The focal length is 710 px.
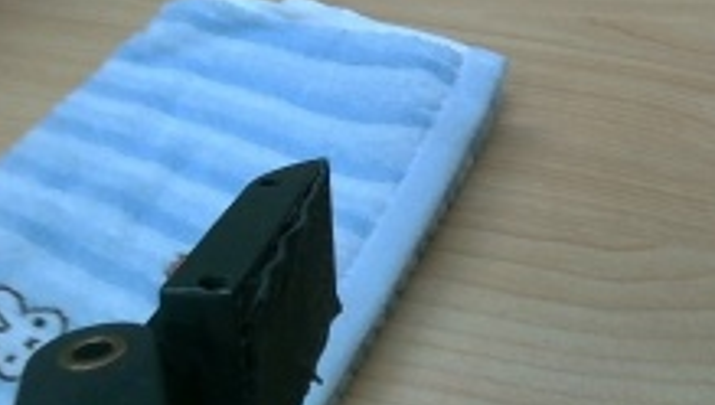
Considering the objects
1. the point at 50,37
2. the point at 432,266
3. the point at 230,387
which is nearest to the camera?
the point at 230,387

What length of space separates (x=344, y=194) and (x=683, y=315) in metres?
0.095

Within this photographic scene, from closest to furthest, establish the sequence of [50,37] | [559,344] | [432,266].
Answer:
[559,344] → [432,266] → [50,37]

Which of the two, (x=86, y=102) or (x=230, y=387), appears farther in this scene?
(x=86, y=102)

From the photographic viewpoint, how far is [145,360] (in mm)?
69

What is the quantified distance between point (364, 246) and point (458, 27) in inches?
4.46

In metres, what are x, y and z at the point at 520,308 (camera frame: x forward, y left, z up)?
(0.182, -0.043, -0.028)

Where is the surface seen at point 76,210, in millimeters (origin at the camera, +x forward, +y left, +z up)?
(218, 78, -2)

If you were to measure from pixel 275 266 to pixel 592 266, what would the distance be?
0.127m

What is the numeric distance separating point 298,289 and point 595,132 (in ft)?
0.499

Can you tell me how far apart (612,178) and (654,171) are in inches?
0.50

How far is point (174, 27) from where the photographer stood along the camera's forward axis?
0.259 metres

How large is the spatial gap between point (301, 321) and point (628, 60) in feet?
0.594

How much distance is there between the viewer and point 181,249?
0.203 m

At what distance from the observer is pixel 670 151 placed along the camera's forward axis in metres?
0.200

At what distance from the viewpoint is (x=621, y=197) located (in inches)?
7.66

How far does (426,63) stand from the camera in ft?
0.679

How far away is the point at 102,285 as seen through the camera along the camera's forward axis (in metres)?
0.201

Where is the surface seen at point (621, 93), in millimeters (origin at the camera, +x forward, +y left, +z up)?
(219, -86, 35)

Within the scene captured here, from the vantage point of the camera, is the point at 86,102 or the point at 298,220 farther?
the point at 86,102

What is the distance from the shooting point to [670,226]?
0.605ft

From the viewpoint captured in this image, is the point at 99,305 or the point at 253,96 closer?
the point at 99,305

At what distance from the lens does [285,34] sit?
24.2 cm
